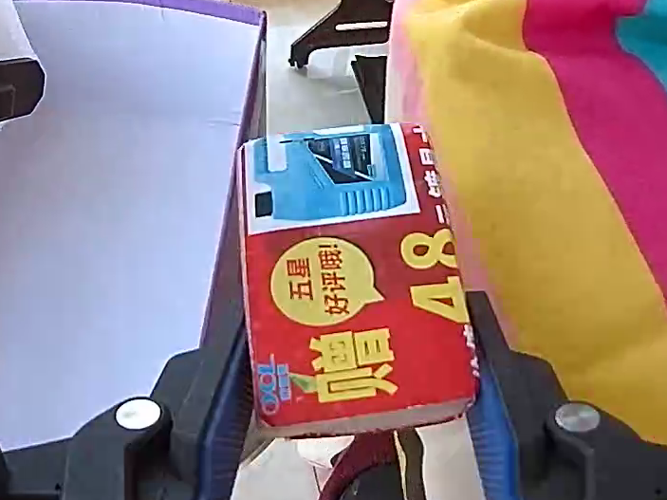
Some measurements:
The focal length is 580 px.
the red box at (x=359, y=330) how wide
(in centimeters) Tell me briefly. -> The red box at (x=359, y=330) is approximately 3.9 centimeters in width.
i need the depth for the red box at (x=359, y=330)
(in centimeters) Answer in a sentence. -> Looking through the camera, the red box at (x=359, y=330) is about 10.2 centimeters away.
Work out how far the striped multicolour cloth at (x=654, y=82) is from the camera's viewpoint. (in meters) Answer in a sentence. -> From where the picture was taken, the striped multicolour cloth at (x=654, y=82) is about 0.183 meters away.
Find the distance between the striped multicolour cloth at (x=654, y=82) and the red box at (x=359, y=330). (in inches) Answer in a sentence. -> distance from the striped multicolour cloth at (x=654, y=82) to the red box at (x=359, y=330) is roughly 5.7 inches
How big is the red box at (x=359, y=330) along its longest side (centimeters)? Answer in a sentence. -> Measured end to end, the red box at (x=359, y=330) is approximately 5.9 centimeters.
